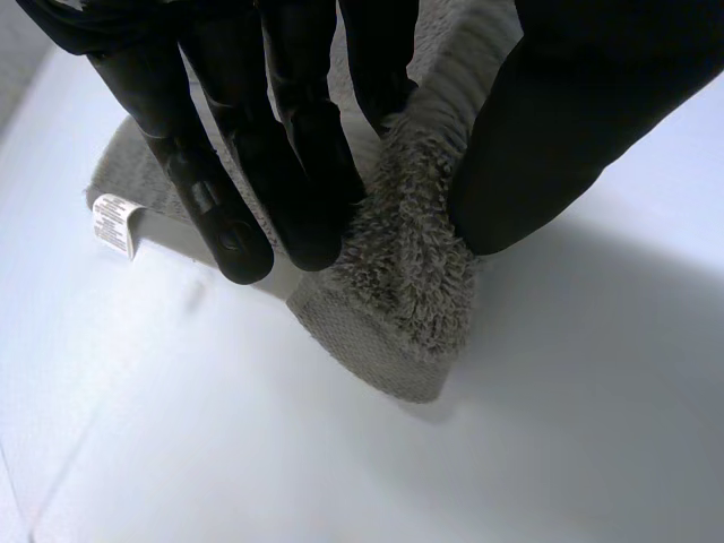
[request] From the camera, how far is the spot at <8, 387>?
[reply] The camera is separated from the spot at <8, 387> by 422 mm.
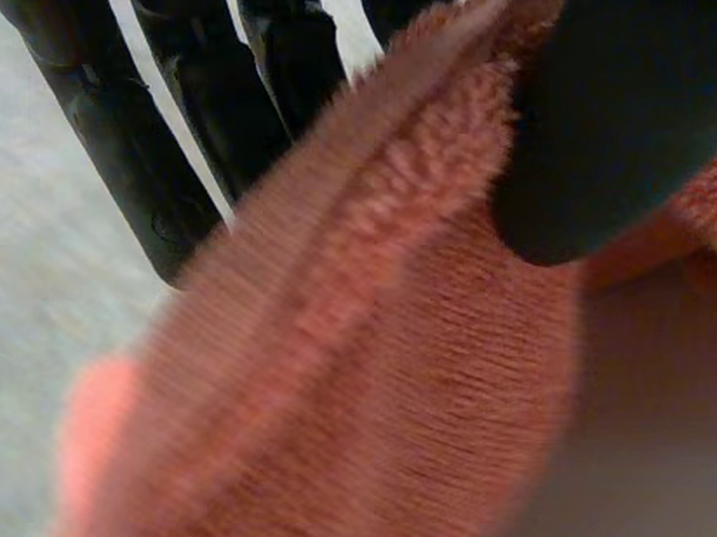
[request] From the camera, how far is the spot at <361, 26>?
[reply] The camera is separated from the spot at <361, 26> by 708 mm.
